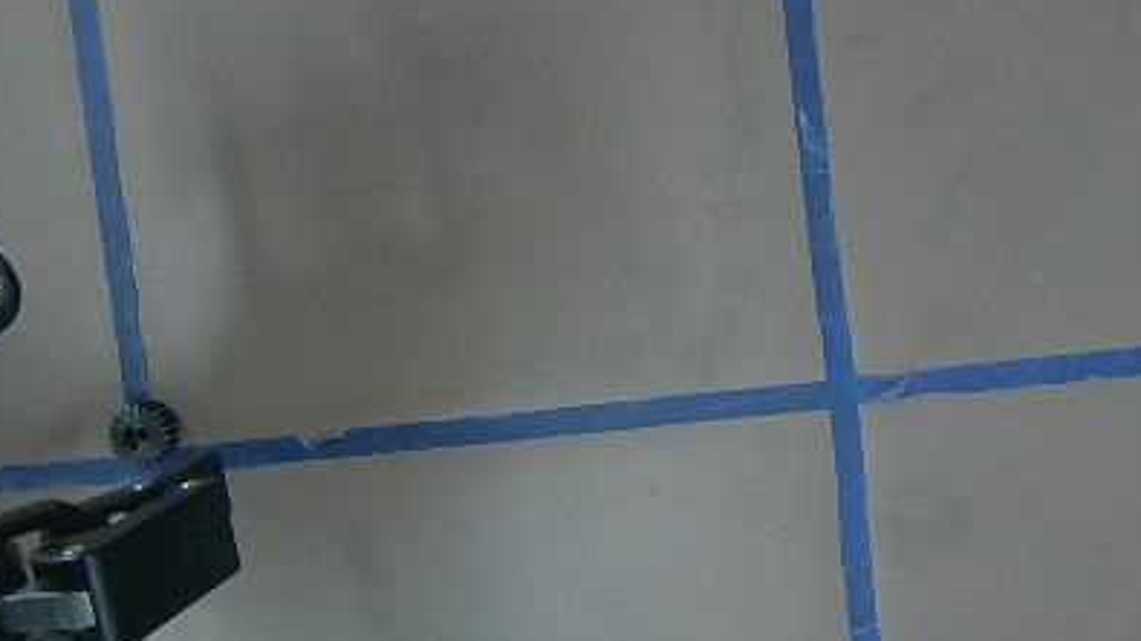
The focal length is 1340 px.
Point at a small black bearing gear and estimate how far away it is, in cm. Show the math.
Pixel: (148, 428)
Opposite edges: (108, 431), (180, 431)
Size in the image = 180 − 108 = 72 px
Actual size ≈ 2.5 cm
Depth = focal length × actual size ÷ size in the image = 1340 × 2.5 ÷ 72 = 46.5 cm
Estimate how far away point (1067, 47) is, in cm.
45.6
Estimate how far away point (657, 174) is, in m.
0.463
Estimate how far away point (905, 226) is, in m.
0.463
